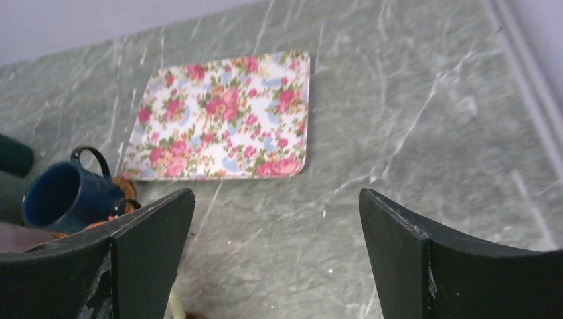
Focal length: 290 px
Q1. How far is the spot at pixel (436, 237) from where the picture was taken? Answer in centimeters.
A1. 8.0

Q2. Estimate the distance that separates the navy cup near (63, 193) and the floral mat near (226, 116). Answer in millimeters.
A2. 256

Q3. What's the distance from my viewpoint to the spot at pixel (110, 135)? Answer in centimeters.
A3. 51.1

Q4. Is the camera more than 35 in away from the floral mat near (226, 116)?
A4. Nope

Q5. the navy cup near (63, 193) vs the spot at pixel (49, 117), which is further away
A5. spot at pixel (49, 117)

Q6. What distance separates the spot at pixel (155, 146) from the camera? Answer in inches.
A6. 18.5

